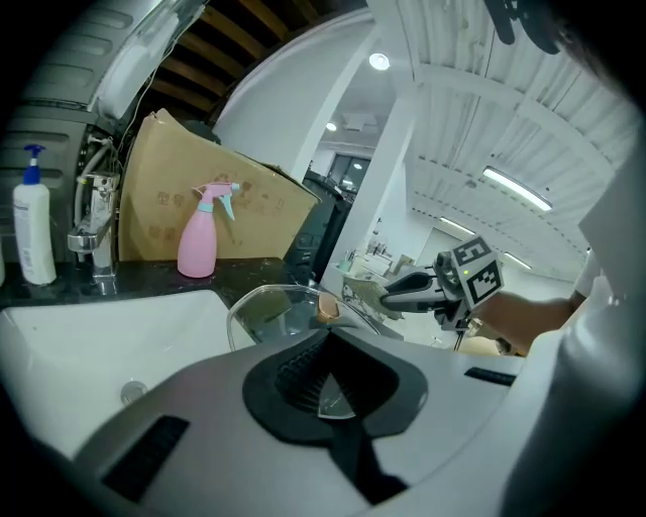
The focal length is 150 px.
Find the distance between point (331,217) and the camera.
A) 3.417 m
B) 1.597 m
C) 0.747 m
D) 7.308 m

B) 1.597 m

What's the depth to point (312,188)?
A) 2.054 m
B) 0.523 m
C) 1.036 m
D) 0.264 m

C) 1.036 m

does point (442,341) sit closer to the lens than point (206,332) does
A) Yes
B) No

B) No

